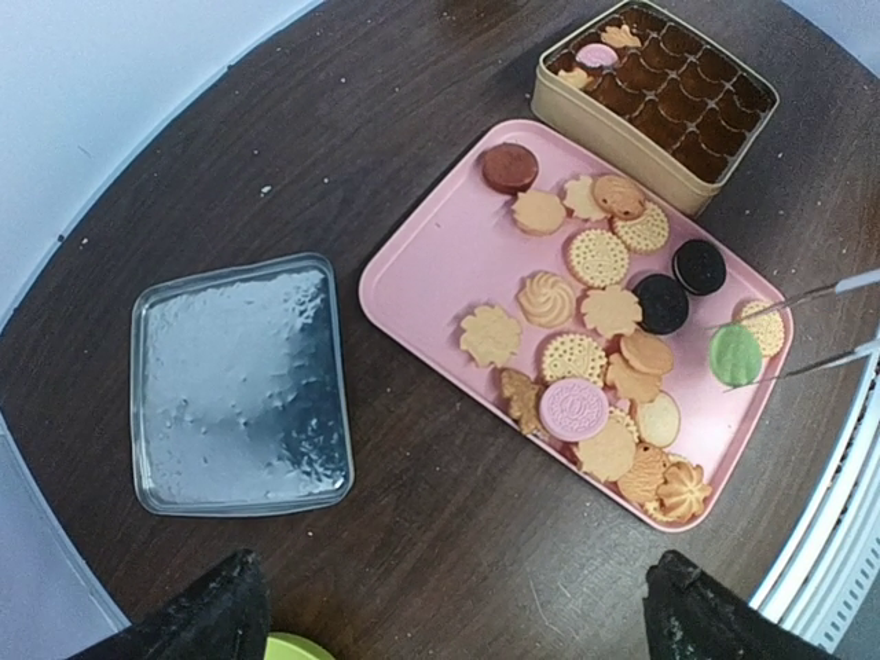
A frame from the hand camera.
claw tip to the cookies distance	28.6 cm
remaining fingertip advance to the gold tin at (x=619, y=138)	30.1 cm
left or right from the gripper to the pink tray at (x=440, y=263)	left
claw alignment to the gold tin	right 12.8 cm; up 10.1 cm
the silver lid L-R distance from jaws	left 16.1 cm
